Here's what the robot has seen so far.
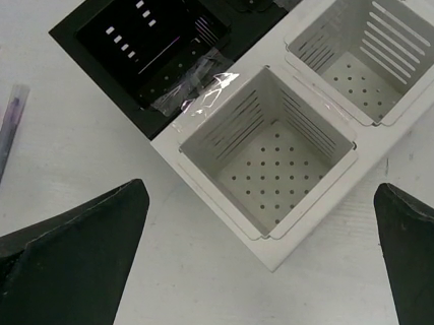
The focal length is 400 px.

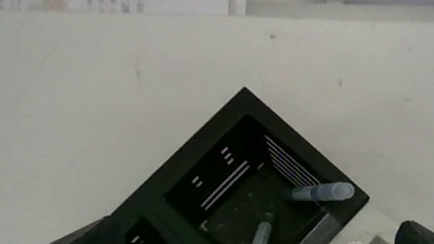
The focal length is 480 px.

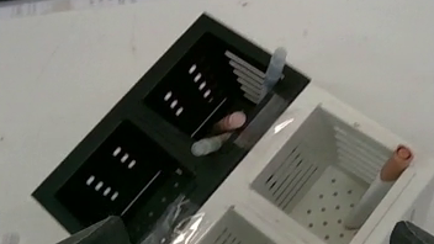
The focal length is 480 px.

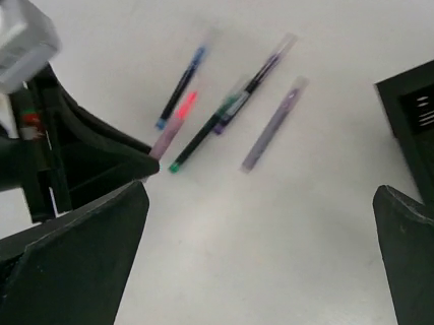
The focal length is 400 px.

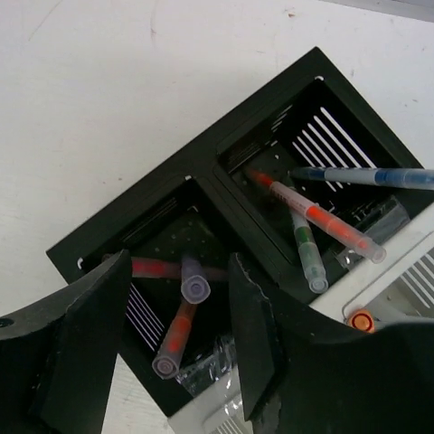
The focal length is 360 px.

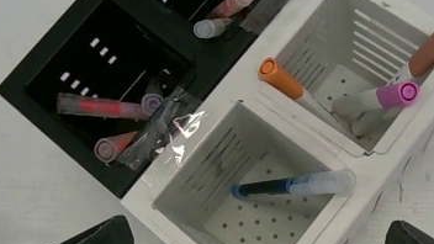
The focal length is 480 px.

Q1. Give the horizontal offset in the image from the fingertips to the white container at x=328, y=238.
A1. 3.2cm right

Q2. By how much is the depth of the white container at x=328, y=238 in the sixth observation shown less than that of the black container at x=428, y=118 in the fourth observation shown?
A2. 7.6cm

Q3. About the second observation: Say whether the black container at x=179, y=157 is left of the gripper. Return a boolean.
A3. true

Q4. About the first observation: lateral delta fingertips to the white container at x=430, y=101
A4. 9.8cm right

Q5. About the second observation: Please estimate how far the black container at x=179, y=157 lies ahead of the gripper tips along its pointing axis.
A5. around 11.8cm

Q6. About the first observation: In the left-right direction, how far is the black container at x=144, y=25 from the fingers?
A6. 9.8cm left

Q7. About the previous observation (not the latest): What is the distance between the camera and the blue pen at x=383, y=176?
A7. around 19.1cm

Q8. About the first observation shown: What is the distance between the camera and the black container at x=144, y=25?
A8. around 30.8cm

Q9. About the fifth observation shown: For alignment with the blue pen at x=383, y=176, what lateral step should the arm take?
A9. 10.9cm right

